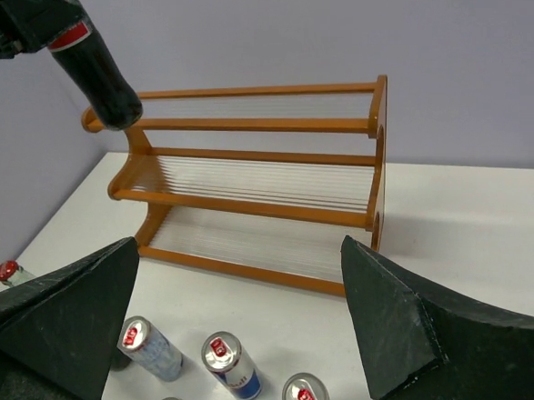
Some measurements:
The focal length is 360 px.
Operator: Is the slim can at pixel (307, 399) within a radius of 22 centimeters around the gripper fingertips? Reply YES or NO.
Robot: NO
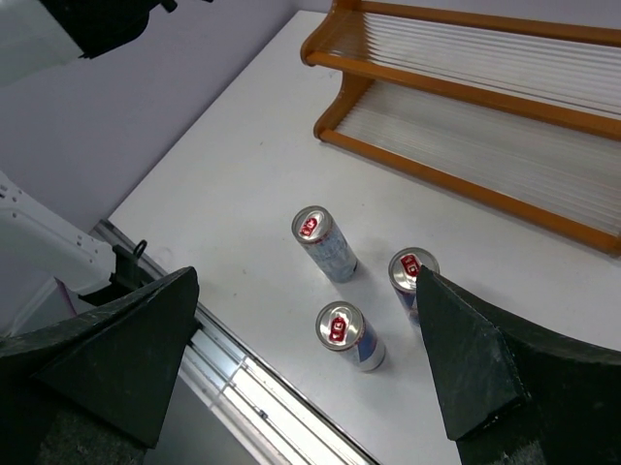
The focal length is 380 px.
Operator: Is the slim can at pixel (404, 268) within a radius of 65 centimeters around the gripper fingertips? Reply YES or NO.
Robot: YES
